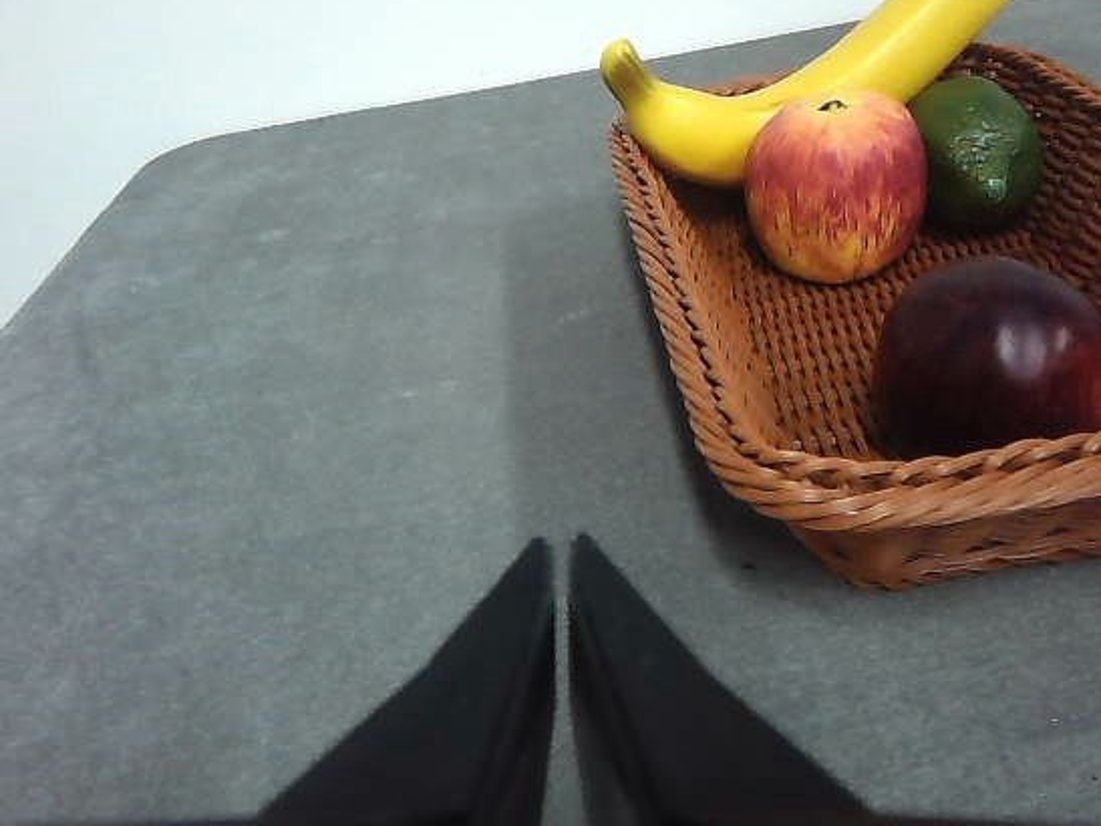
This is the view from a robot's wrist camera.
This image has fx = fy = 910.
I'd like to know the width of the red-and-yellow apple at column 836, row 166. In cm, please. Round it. 7 centimetres.
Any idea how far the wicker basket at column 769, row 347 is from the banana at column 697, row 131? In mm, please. 106 millimetres.
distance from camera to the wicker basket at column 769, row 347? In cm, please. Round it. 34 centimetres.
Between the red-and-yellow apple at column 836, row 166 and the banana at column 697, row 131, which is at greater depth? The banana.
